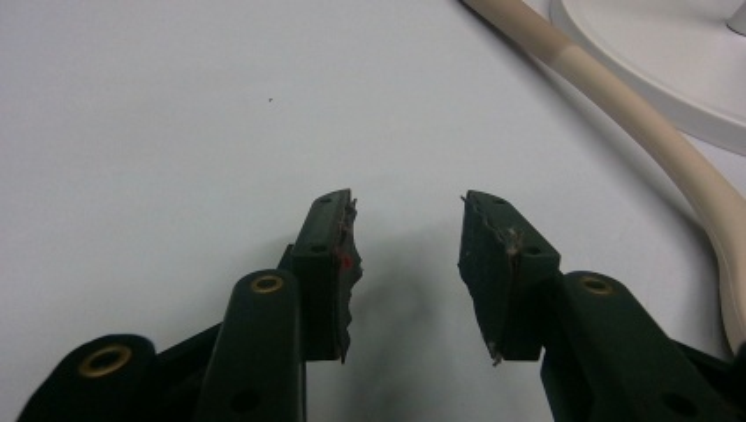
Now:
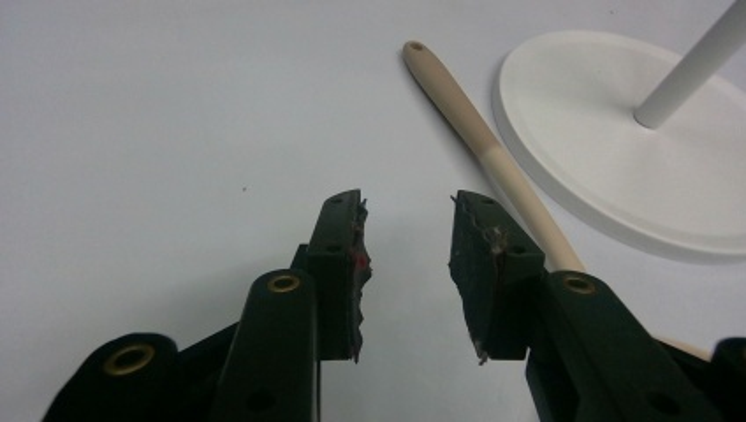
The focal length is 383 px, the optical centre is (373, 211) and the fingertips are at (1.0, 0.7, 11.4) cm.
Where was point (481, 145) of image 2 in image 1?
[551, 46]
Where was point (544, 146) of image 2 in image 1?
[625, 54]
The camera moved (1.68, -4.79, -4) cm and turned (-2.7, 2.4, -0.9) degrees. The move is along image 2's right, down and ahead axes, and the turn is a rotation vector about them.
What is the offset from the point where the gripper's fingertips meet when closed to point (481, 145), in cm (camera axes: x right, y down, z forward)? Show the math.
Same point in image 1: (551, 46)
Lens distortion: small
With the camera's turn undone = (551, 46) rotated by (2.7, -2.4, 0.9) degrees = (538, 30)
Disparity in y = 30 − 145 = -115 px
Pixels from centre = 30 − 211 = -181 px
Depth = (focal length × move down − pixels from centre × move ahead) ÷ disparity = (383 × (-4.79) − (-181) × (-4)) ÷ (-115) = (-1834.57 − 724) ÷ (-115) = -2558.57 ÷ (-115) = 22.2 cm
Right of the camera = (x − centre x) × depth ÷ focal length = (481 − 373) × 22.2 ÷ 383 = 6.3 cm
Down from the camera = (y − centre y) × depth ÷ focal length = (145 − 211) × 22.2 ÷ 383 = -3.8 cm
Offset = (right, down, depth) − fingertips = (6.3, -3.8, 22.2) − (1.0, 0.7, 11.4) = (5.3, -4.5, 10.8) cm
Would closing now pinch that exact spot? no
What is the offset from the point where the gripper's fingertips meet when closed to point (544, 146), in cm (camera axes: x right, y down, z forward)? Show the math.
Same point in image 1: (625, 54)
Lens distortion: small
With the camera's turn undone = (625, 54) rotated by (2.7, -2.4, 0.9) degrees = (610, 41)
Disparity in y = 41 − 146 = -105 px
Pixels from centre = 41 − 211 = -170 px
Depth = (focal length × move down − pixels from centre × move ahead) ÷ disparity = (383 × (-4.79) − (-170) × (-4)) ÷ (-105) = (-1834.57 − 680) ÷ (-105) = -2514.57 ÷ (-105) = 23.9 cm
Right of the camera = (x − centre x) × depth ÷ focal length = (544 − 373) × 23.9 ÷ 383 = 10.7 cm
Down from the camera = (y − centre y) × depth ÷ focal length = (146 − 211) × 23.9 ÷ 383 = -4.1 cm
Offset = (right, down, depth) − fingertips = (10.7, -4.1, 23.9) − (1.0, 0.7, 11.4) = (9.7, -4.8, 12.5) cm
Would closing now pinch that exact spot? no
